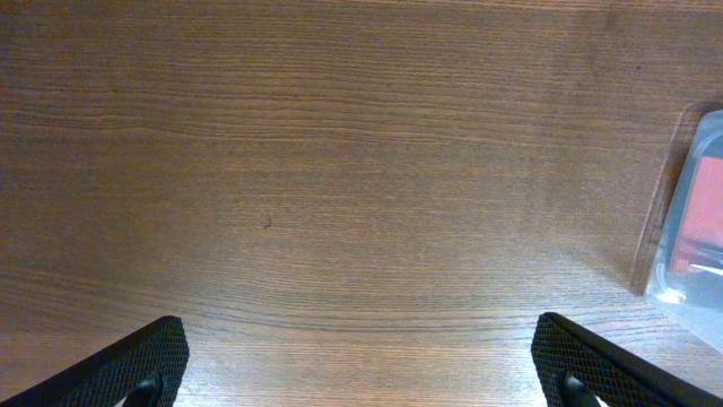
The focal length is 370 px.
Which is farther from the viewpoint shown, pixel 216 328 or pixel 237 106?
pixel 216 328

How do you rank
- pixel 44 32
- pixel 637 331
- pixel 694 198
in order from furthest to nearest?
pixel 637 331
pixel 694 198
pixel 44 32

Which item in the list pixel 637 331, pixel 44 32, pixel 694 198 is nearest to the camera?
pixel 44 32

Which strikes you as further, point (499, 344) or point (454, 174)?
point (499, 344)

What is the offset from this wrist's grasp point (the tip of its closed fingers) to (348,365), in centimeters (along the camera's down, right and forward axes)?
(11.0, -1.2, 23.0)

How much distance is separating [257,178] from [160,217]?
0.289ft

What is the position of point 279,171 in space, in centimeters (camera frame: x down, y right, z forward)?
(-2.7, -6.8, 29.8)

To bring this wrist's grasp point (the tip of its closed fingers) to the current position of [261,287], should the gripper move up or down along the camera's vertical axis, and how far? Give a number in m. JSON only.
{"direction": "down", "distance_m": 0.037}

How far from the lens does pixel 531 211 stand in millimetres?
304

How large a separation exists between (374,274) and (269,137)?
0.142 meters

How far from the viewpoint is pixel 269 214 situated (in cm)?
30.3

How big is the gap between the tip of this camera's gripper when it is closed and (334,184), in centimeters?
21.2

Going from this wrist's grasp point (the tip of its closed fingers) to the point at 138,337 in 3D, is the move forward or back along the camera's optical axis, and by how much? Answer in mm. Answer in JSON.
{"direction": "back", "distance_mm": 17}

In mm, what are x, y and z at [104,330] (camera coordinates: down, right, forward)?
(111, -227, 319)

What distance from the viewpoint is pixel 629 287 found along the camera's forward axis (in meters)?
0.315

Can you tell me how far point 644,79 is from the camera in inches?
11.34

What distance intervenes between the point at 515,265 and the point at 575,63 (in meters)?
0.168

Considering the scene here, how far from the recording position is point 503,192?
0.302 m

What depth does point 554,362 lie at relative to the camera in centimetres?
8.6

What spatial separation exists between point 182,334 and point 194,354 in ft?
0.876

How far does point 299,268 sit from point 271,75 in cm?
15.8

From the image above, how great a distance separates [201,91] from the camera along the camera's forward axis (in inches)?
11.32

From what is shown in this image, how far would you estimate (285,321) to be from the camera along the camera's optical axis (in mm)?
318

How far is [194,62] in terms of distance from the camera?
28.4 cm

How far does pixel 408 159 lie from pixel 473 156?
5.3 centimetres

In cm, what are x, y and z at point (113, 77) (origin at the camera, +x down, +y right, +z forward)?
(-10.0, -19.6, 28.6)

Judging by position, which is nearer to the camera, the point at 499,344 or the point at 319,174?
the point at 319,174
